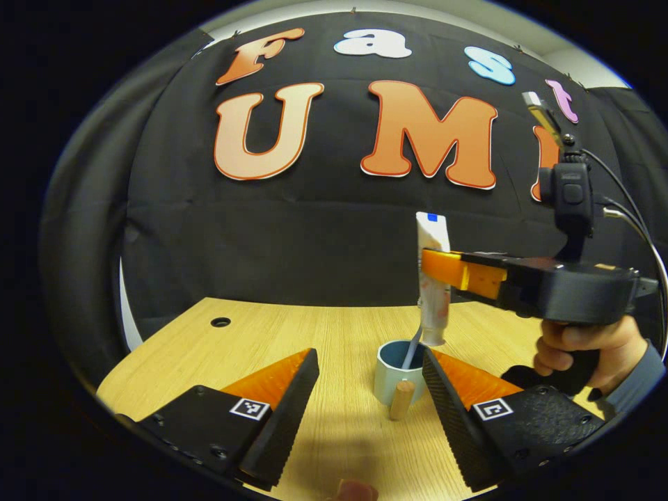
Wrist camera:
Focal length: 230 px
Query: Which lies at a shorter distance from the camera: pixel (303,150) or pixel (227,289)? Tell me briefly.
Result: Of pixel (303,150) and pixel (227,289), the lower depth value goes to pixel (303,150).
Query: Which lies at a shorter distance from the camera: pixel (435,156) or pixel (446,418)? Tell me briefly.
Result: Of pixel (435,156) and pixel (446,418), the lower depth value goes to pixel (446,418).
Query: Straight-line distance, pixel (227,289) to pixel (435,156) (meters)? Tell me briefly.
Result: The actual distance between pixel (227,289) and pixel (435,156) is close to 0.722 m.
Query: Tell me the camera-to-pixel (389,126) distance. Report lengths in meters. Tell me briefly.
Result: The distance from the camera to pixel (389,126) is 0.455 m.
